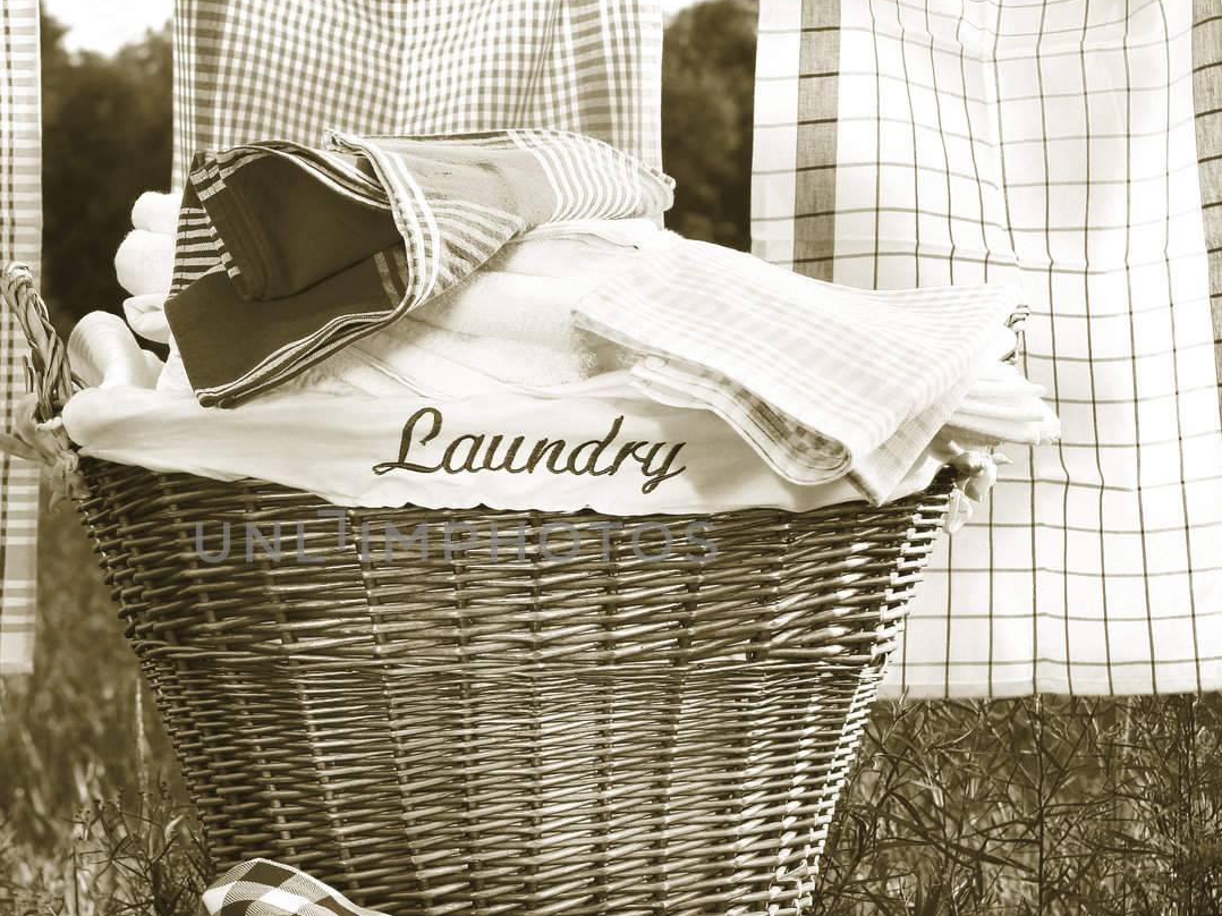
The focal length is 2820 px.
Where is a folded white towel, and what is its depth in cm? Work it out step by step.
Pixel: (803, 357)
Edges: (578, 306), (966, 393)
Size in the image = √((966 - 578)² + (393 - 306)²) = 398 px
Physical size ≈ 18.2 cm
Distance = focal length × physical size / size in the image = 2820 × 18.2 / 398 = 129.0 cm
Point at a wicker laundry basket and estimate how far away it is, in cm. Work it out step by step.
Pixel: (511, 705)
Edges: (126, 625), (845, 770)
Size in the image = √((845 - 126)² + (770 - 625)²) = 733 px
Physical size ≈ 35.2 cm
Distance = focal length × physical size / size in the image = 2820 × 35.2 / 733 = 135.4 cm
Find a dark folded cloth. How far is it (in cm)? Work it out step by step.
Pixel: (364, 239)
Edges: (168, 304), (633, 159)
Size in the image = √((633 - 168)² + (304 - 159)²) = 487 px
Physical size ≈ 22.9 cm
Distance = focal length × physical size / size in the image = 2820 × 22.9 / 487 = 132.6 cm
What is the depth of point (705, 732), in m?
1.35
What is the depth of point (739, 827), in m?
1.38
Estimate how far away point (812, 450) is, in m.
1.28
